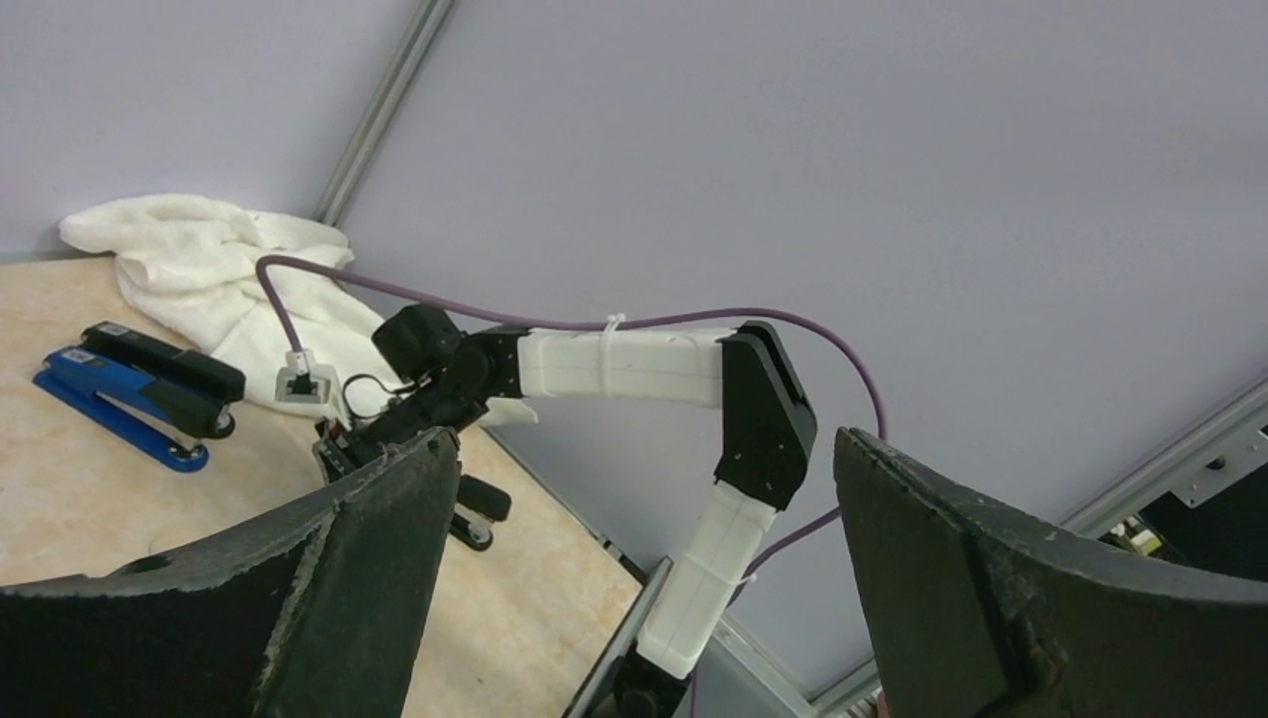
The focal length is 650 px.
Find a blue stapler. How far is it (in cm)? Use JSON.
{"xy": [142, 385], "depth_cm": 56.4}
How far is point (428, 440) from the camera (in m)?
0.13
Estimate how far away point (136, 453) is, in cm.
57.2
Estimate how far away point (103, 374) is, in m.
0.56
